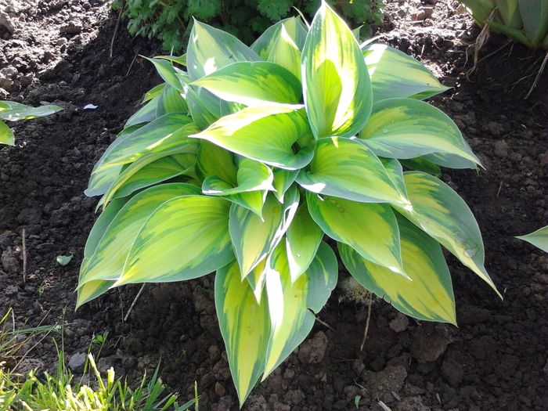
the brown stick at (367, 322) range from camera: 980 millimeters.
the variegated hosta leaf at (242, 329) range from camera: 882 millimeters.
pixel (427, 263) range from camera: 908 millimeters.
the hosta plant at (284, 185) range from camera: 865 millimeters.
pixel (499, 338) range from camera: 963 millimeters.
